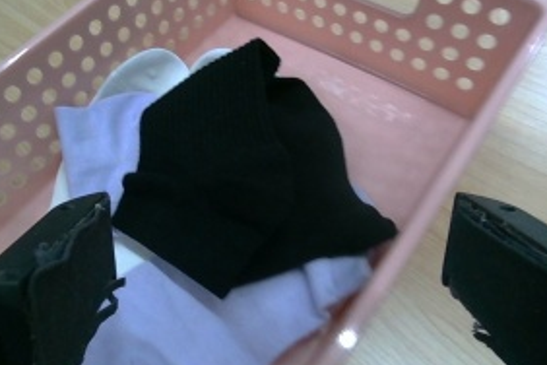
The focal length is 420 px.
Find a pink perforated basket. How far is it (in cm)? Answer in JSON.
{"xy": [412, 74], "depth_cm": 27.2}
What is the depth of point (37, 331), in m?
0.064
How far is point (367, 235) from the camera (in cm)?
20.1
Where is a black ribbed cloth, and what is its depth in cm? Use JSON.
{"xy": [241, 204], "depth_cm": 19.7}
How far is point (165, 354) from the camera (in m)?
0.208
